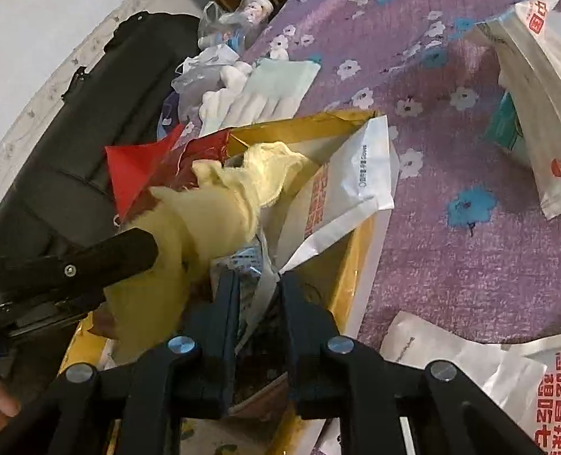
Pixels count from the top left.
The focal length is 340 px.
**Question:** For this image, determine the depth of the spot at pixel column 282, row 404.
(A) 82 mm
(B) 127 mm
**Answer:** B

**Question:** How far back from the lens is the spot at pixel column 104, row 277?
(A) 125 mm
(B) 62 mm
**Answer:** A

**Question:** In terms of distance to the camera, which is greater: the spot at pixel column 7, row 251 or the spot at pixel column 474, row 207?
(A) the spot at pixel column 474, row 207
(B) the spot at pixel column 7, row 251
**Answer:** B

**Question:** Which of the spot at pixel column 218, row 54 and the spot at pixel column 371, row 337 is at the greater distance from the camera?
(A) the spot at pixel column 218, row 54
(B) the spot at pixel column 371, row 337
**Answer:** A

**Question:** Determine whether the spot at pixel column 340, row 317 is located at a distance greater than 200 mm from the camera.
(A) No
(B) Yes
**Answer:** A

